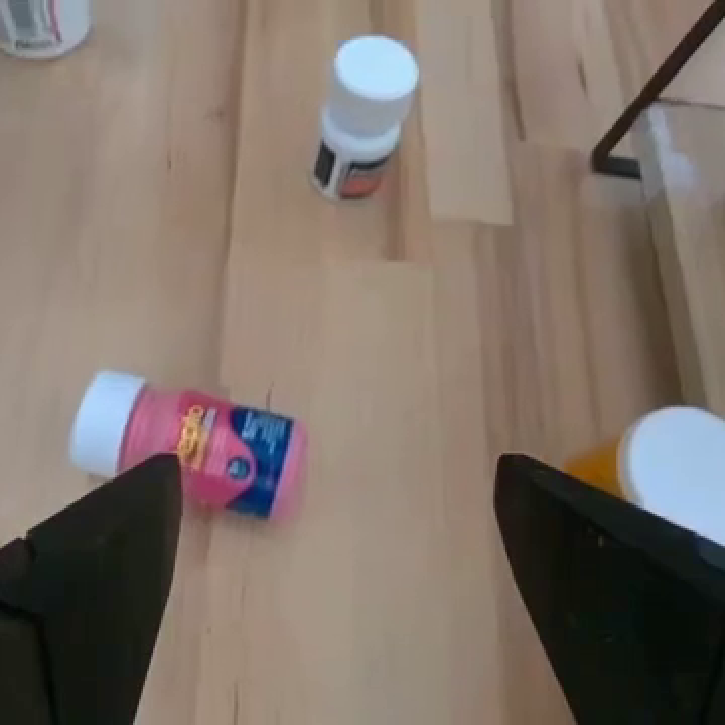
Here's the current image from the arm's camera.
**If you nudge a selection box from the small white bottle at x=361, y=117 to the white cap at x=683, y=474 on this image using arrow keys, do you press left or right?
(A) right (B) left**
A

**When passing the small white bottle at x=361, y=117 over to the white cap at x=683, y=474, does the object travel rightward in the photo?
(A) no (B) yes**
B

